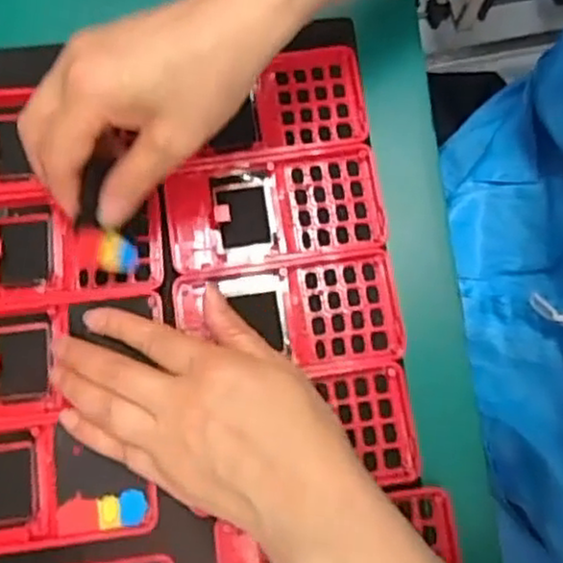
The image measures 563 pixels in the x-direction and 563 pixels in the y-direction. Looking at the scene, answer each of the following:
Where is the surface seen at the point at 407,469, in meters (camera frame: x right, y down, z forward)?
(0.066, 0.097, 0.385)

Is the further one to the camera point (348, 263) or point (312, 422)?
point (348, 263)

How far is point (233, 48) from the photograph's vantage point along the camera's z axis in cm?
30.9

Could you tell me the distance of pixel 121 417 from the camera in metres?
0.353

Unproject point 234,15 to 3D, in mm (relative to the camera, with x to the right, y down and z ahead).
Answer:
(-21, -120, 308)

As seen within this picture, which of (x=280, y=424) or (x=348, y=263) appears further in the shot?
(x=348, y=263)

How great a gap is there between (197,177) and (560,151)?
216mm

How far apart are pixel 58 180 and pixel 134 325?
0.088 metres

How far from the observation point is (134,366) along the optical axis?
14.32 inches

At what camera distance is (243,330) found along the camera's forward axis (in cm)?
36.8

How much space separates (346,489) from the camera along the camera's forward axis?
13.03 inches

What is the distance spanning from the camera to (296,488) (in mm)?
329

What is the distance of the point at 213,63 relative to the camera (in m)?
0.308

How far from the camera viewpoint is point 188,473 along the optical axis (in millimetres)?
348

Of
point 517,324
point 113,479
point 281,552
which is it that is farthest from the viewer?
point 517,324

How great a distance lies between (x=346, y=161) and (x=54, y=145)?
17.1 centimetres

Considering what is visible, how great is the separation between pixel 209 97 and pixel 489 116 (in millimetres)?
292

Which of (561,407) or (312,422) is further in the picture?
(561,407)

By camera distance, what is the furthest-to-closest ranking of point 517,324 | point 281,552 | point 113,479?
1. point 517,324
2. point 113,479
3. point 281,552

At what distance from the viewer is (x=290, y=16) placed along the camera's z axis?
1.017 ft

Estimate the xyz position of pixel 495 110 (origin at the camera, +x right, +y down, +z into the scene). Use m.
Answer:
(0.164, -0.132, 0.532)

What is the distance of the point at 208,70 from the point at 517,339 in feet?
0.845

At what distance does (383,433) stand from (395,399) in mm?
19
